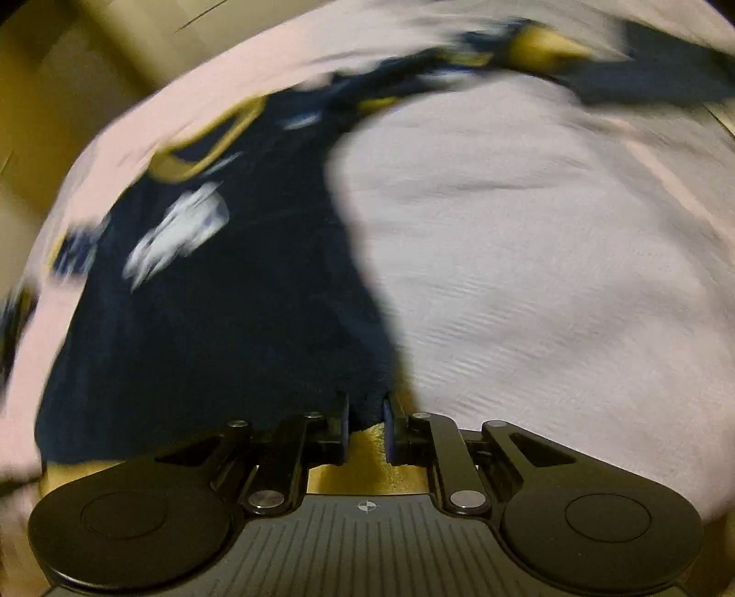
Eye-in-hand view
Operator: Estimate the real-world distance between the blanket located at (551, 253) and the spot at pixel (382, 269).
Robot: Around 87 mm
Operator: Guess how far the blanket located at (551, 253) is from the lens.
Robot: Around 148 mm
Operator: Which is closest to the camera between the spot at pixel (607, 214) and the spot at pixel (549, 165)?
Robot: The spot at pixel (607, 214)
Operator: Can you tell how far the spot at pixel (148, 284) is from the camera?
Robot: Around 246 mm
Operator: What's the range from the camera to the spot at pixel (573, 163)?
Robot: Around 160 mm
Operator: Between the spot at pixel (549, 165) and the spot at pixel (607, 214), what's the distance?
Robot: Around 46 mm
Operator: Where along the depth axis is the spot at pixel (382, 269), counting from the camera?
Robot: Around 183 mm
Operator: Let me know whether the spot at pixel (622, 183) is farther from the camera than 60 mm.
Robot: Yes
